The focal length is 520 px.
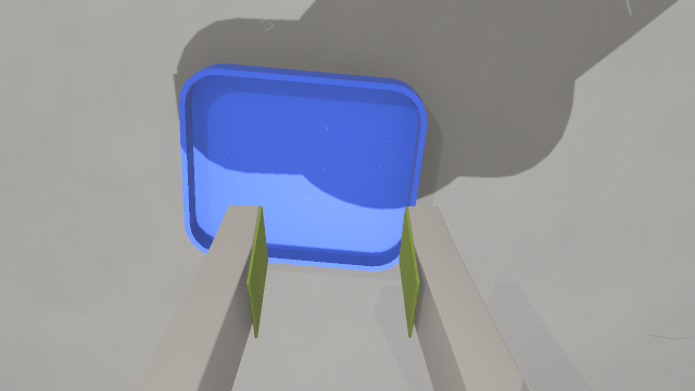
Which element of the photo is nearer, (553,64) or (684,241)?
(553,64)

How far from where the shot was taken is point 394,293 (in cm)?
23.6

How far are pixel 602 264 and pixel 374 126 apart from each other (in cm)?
11.8

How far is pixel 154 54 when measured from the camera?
7.77 inches

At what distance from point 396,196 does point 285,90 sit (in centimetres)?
6.1

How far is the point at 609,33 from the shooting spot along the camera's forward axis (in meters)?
0.189

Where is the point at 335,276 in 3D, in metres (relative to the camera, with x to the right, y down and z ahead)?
(-0.006, 0.036, 0.233)

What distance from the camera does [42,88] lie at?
0.668 ft

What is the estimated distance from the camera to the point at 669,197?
0.213m

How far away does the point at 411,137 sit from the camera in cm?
20.4

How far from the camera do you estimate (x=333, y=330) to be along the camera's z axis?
0.245 m

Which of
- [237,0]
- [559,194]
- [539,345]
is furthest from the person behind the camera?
[539,345]

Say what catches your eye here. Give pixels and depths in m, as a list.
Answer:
- tray (303, 161): 0.209 m

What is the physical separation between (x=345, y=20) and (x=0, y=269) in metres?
0.191

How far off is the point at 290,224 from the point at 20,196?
116 mm

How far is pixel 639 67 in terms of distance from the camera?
0.194 metres

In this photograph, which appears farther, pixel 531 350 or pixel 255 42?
pixel 531 350

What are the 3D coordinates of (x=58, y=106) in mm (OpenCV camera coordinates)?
(-114, -35, 206)
